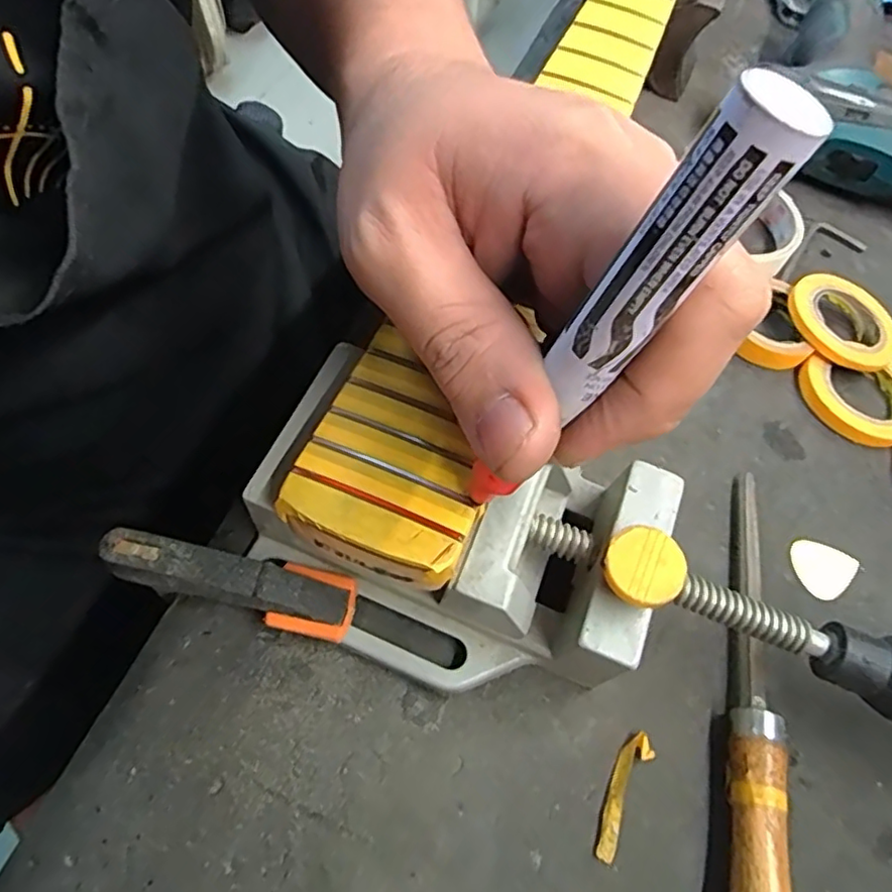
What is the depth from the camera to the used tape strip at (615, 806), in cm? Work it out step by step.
Opposite edges: (646, 733), (596, 859)
Real size parallel to the image plane ≈ 4.5 cm
Size in pixels = √((646 − 596)² + (859 − 733)²) = 136 px
Focal length ≈ 620 px
Distance from the camera = focal length × real size ÷ size in pixels = 620 × 4.5 ÷ 136 = 20.5 cm
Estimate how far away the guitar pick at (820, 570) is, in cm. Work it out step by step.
Opposite edges: (789, 548), (853, 580)
Real size parallel to the image plane ≈ 3.0 cm
Size in pixels = √((853 − 789)² + (580 − 548)²) = 72 px
Distance from the camera = focal length × real size ÷ size in pixels = 620 × 3.0 ÷ 72 = 25.8 cm
